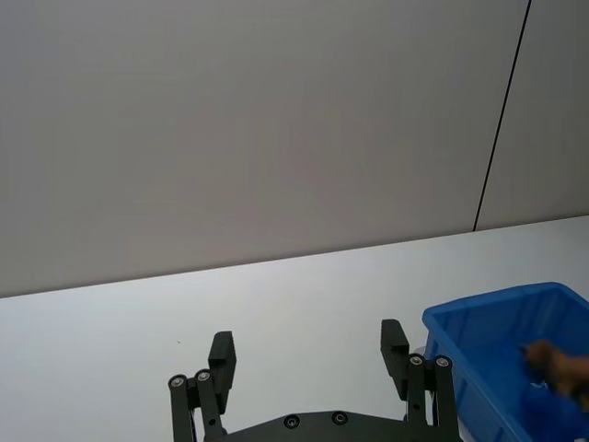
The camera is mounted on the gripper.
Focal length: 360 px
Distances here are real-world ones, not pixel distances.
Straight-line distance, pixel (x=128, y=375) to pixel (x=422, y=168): 48.3 centimetres.
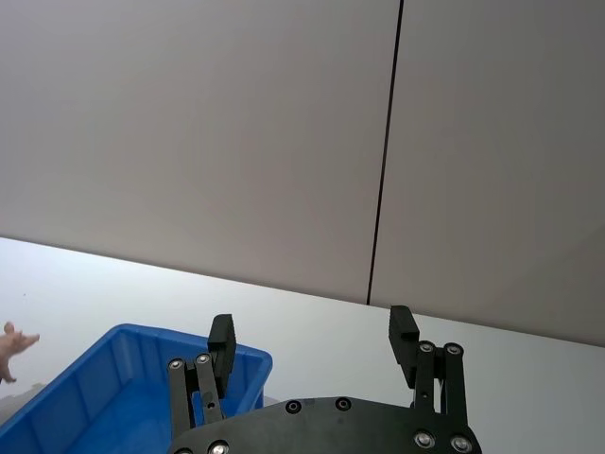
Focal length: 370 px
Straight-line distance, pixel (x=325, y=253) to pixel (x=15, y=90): 57.5 centimetres.
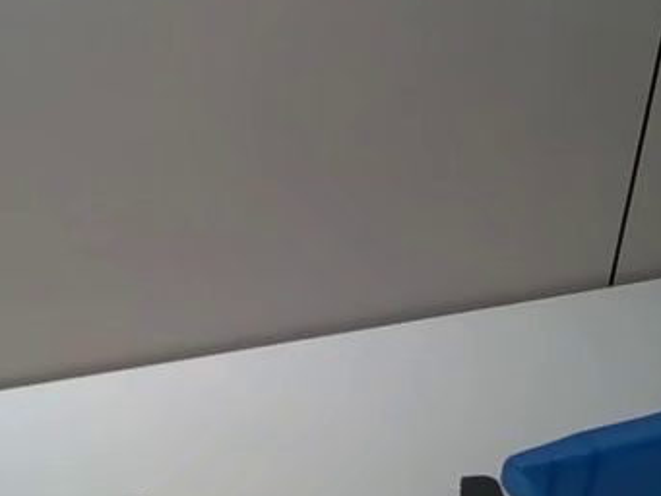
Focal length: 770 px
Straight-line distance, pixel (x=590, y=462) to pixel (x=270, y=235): 25.8 centimetres.
